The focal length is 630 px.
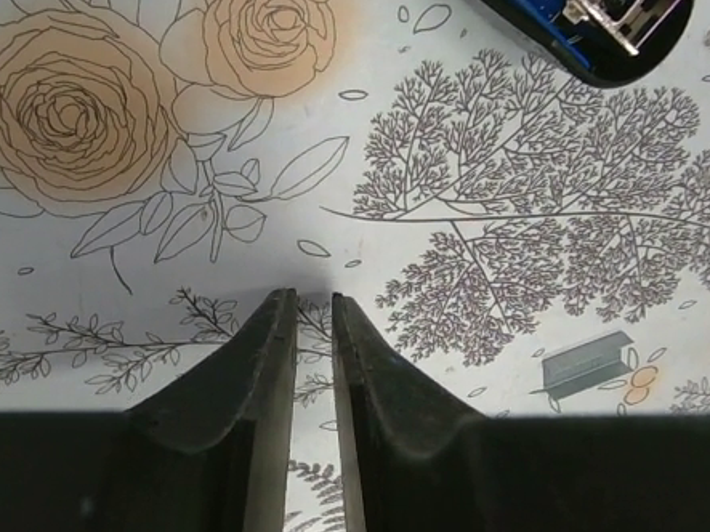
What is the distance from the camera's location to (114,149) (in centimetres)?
12.1

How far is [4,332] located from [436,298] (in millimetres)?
104

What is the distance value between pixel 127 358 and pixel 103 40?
7.4 cm

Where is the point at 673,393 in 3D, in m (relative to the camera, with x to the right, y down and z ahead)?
(0.108, 0.043, 0.221)

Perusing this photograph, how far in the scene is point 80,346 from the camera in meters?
0.14

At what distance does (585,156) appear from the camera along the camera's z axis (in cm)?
15.7

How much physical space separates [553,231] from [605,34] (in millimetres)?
65

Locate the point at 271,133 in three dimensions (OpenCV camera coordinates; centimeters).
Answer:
(-1.7, -2.8, 13.0)

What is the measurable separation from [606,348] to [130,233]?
0.474 ft

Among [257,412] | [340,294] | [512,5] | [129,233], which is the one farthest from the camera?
[340,294]

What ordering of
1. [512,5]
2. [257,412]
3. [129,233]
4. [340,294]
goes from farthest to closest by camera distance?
1. [340,294]
2. [129,233]
3. [512,5]
4. [257,412]

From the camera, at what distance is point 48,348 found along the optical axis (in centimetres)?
14.0

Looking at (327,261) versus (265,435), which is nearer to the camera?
(265,435)

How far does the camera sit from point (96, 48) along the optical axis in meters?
0.11

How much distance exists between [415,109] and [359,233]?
3.2cm

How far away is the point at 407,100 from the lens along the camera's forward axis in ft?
0.44

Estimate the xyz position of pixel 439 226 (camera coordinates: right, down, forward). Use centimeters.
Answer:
(2.1, -1.0, 15.5)

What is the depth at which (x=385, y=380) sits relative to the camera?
93 millimetres

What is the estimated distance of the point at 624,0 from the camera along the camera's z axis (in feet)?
0.35

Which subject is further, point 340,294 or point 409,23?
point 340,294

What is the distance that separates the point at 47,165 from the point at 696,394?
0.711 ft

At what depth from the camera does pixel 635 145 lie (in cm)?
16.0
